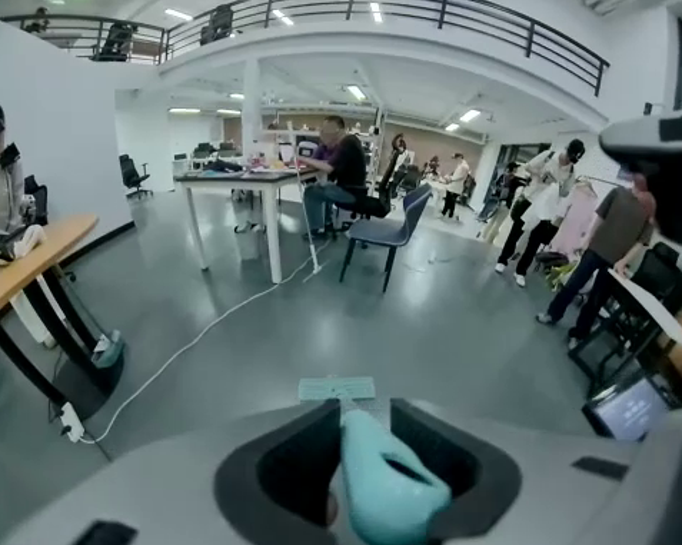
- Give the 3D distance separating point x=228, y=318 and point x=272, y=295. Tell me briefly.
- I'd say 0.33 m.
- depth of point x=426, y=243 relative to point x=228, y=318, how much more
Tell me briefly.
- Something like 1.41 m.
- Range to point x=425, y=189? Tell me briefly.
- About 1.34 m from the camera.
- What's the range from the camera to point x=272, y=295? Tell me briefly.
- Looks like 1.45 m.
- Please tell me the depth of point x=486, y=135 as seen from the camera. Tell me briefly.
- Close to 5.14 m.
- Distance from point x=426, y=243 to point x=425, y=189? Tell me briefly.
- Around 1.42 m.
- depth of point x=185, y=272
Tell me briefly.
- About 1.60 m.
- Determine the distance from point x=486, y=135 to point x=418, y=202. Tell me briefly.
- approx 6.74 m
